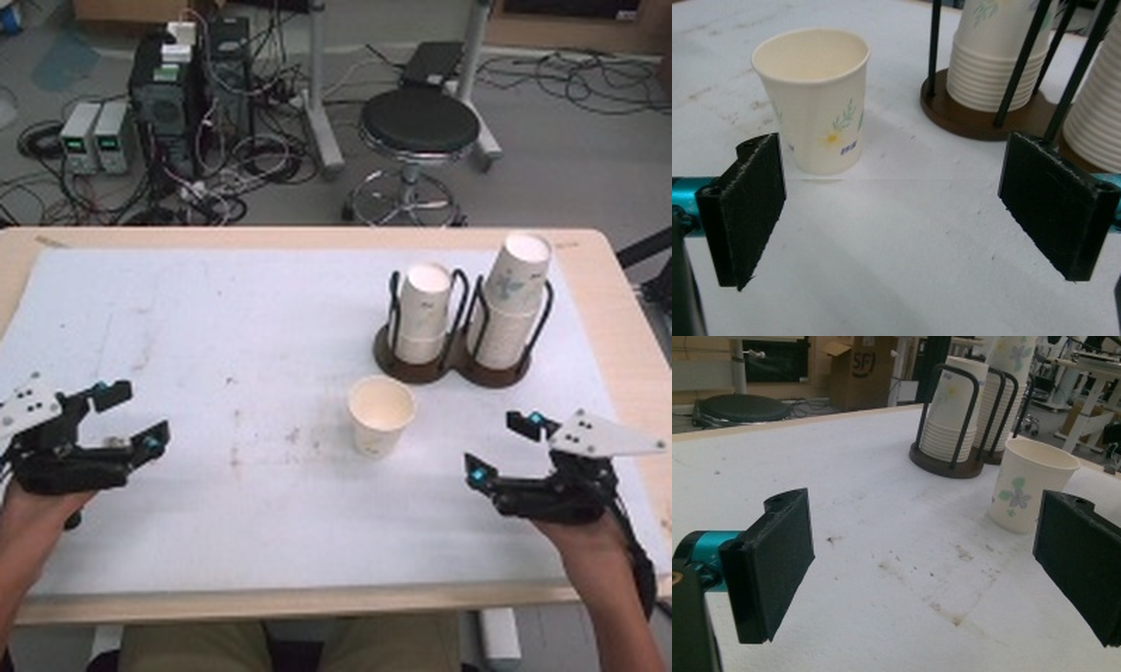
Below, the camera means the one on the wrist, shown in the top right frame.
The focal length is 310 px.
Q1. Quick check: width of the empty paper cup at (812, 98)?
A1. 5.5 cm

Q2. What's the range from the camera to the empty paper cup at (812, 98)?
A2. 16.7 cm

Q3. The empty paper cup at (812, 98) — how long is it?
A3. 9.8 cm

